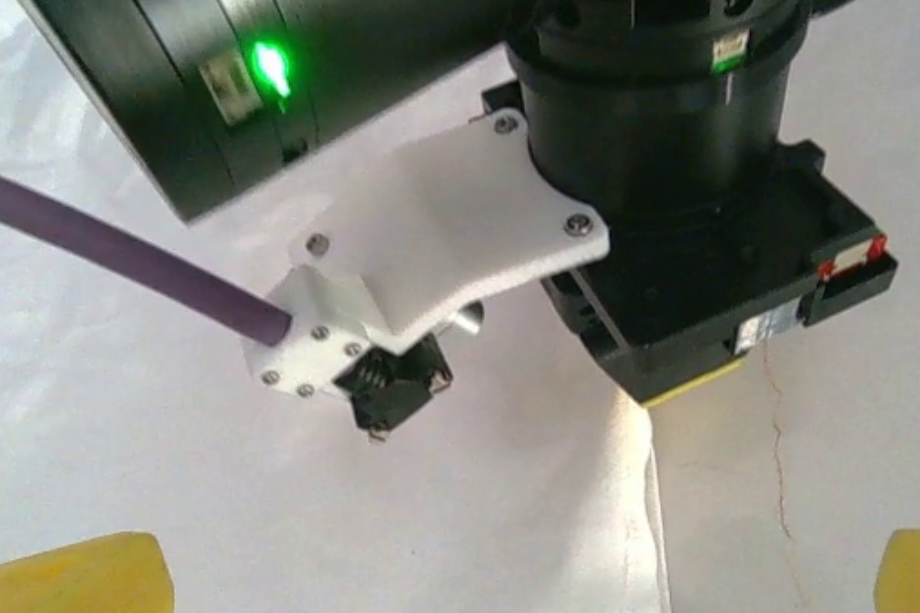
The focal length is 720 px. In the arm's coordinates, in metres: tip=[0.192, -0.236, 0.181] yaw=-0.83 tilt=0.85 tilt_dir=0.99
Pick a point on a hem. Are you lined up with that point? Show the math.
Hem: at (659, 597)
Spot straight below the gripper: (660, 572)
Gap right in the image ~ -0.001 m
Gap up in the image ~ -0.007 m
Image right, in the arm's axes = (cos(yaw), sin(yaw)) = (cos(-0.83), sin(-0.83)) = (0.675, -0.738)
Image up, in the arm's axes = (-sin(yaw), cos(yaw)) = (0.738, 0.675)
Move = gap right * image right + gap up * image up = -0.001 * (0.675, -0.738) + (-0.007) * (0.738, 0.675) = (-0.006, -0.004) m
New position = tip + move = (0.192, -0.236) + (-0.006, -0.004) = (0.186, -0.240) m
Distance to move = sqrt((-0.006)**2 + (-0.004)**2) = 0.007 m
Lined up (within 0.02 m)? 0.007 < 0.02, so yes
